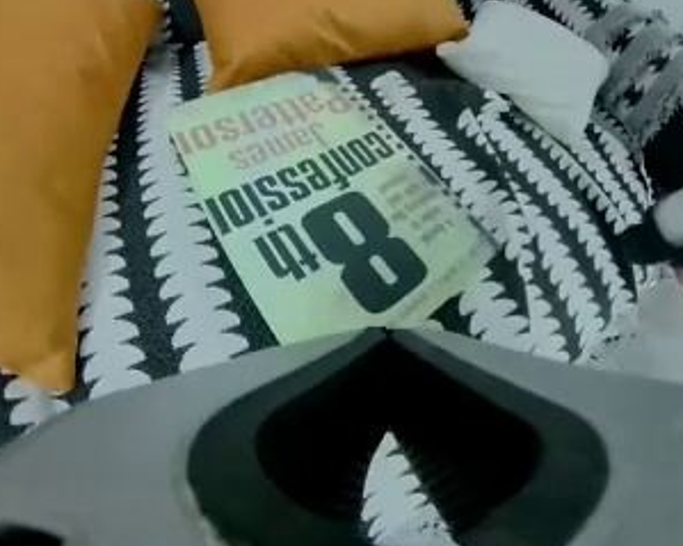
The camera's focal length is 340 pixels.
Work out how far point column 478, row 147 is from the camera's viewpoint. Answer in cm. 34.4 centimeters
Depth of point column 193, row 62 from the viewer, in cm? 37.1 centimeters
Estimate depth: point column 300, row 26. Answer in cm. 29.7 centimeters
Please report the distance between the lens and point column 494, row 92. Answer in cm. 36.8 centimeters
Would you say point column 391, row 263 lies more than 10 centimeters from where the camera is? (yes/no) Yes
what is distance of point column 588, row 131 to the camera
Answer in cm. 39.8 centimeters
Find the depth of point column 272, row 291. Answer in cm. 21.8 centimeters
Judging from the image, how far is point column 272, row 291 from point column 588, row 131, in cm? 48.8 centimeters
